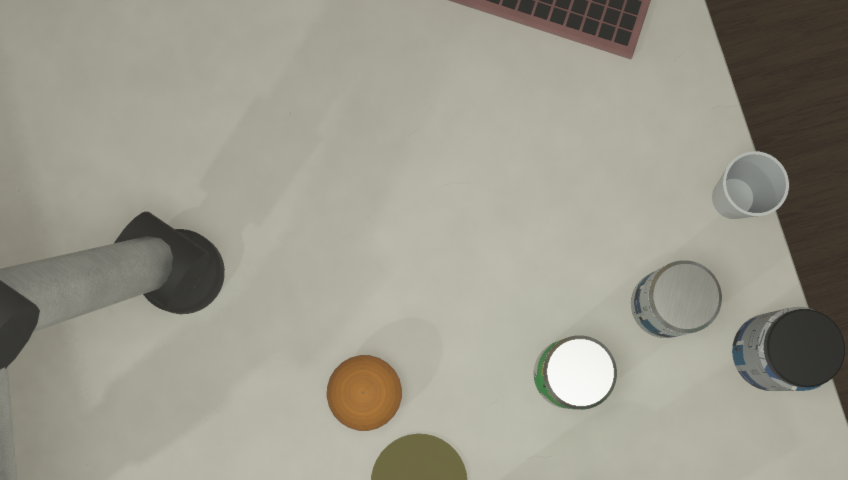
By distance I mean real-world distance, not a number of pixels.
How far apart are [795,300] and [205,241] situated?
65.0 centimetres

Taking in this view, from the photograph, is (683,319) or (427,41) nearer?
(683,319)

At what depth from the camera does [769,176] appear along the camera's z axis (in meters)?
1.22

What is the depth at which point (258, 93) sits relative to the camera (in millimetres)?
1288

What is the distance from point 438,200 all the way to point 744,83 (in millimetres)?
1187

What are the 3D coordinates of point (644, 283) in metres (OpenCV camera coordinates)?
(0.231, 0.046, 1.196)

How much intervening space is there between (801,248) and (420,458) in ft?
4.07

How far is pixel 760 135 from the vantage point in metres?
2.24

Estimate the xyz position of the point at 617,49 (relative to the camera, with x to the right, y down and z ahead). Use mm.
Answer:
(217, -214, 1280)

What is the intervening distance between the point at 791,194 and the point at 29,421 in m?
1.53

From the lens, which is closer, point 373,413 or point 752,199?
point 373,413

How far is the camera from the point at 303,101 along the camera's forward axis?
1286 millimetres

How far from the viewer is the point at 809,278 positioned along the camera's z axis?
7.211 feet

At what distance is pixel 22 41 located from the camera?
4.251 feet

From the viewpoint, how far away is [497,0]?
1284mm

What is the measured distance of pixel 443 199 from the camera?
1271mm

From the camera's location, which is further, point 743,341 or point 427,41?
point 427,41

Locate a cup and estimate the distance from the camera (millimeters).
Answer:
[751,186], 1264 millimeters

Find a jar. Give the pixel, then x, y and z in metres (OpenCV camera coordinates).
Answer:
(788, 350), at (0.360, 0.109, 1.126)
